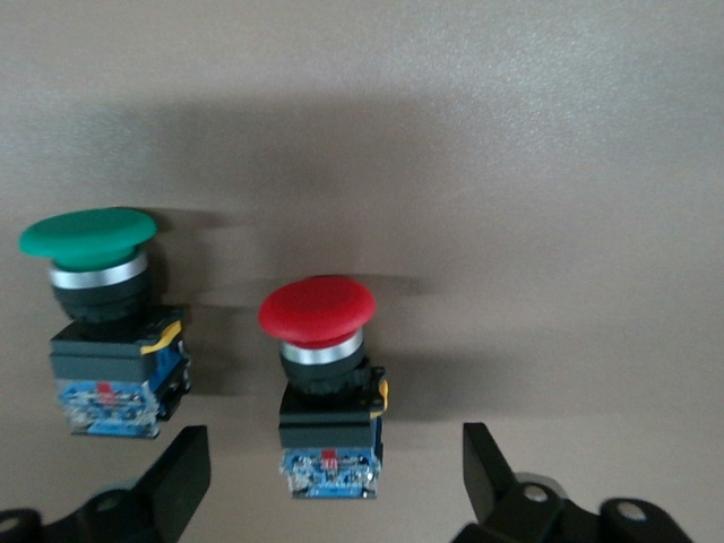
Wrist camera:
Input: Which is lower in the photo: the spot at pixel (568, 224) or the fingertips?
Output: the fingertips
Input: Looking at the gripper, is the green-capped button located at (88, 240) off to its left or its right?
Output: left
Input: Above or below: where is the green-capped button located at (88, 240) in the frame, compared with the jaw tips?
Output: above
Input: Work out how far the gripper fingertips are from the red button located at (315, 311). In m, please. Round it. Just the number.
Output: 0.05
